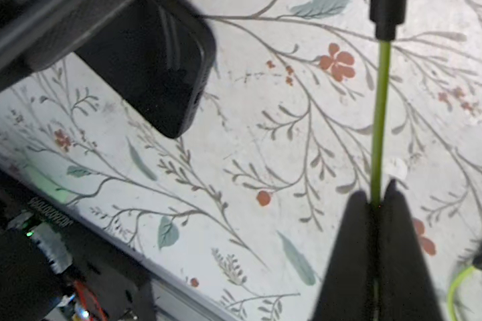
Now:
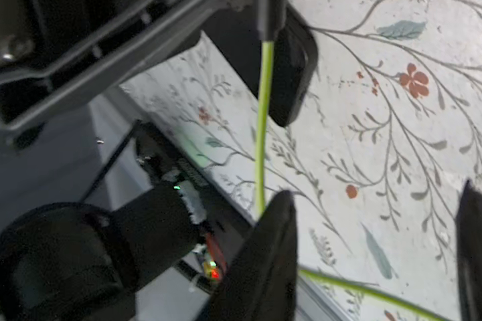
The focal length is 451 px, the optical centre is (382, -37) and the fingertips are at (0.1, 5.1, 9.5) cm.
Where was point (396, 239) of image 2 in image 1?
[319, 240]
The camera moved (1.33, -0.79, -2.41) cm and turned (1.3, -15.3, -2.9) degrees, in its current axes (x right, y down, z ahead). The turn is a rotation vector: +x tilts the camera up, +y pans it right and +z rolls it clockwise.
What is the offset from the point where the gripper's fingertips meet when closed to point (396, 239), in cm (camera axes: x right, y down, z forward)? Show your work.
In image 1: (319, 240)
Lens distortion: small
With the camera's turn undone = (319, 240) rotated by (-1.3, 15.3, 2.9) degrees = (426, 252)
Parallax in x = 426 − 396 = 30 px
Pixels from centre = 426 − 382 = 44 px
Depth = (focal length × move right − pixels from centre × move ahead) ÷ parallax = (451 × 1.33 − 44 × (-2.41)) ÷ 30 = (599.83 − (-106.04)) ÷ 30 = 705.87 ÷ 30 = 23.5 cm
Right of the camera ≈ 0.7 cm
Down from the camera ≈ 13.4 cm
From the fingertips = (right, down, depth) − fingertips = (0.7, 13.4, 23.5) − (0.1, 5.1, 9.5) = (0.6, 8.3, 14.0) cm
Would the fingertips close on that exact spot? no
